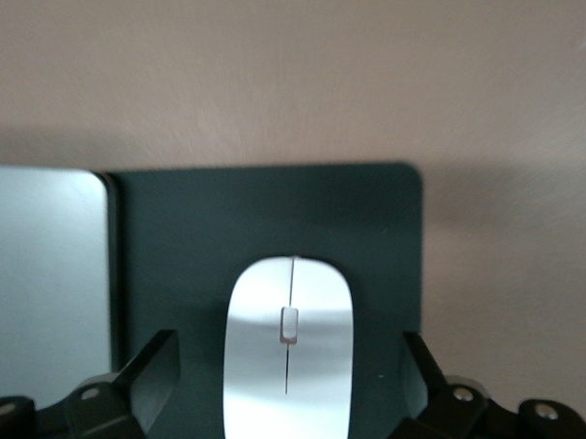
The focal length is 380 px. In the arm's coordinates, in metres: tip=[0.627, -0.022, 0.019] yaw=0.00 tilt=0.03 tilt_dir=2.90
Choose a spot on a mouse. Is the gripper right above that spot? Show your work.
Mouse: pixel (288, 327)
Where the gripper would land: (291, 340)
Gap right in the picture ≈ -0.001 m
Gap up in the picture ≈ 0.007 m
Picture right, in the arm's axes = (cos(yaw), sin(yaw)) = (cos(0.00), sin(0.00)) = (1.000, 0.000)
Picture up, in the arm's axes = (-sin(yaw), cos(yaw)) = (0.000, 1.000)
Move = gap right * picture right + gap up * picture up = -0.001 * (1.000, 0.000) + 0.007 * (0.000, 1.000) = (-0.001, 0.007) m
New position = tip + move = (0.627, -0.022) + (-0.001, 0.007) = (0.626, -0.015) m
Distance to move = sqrt((-0.001)^2 + 0.007^2) = 0.007 m
Lined up (within 0.02 m)? 0.007 < 0.02, so yes
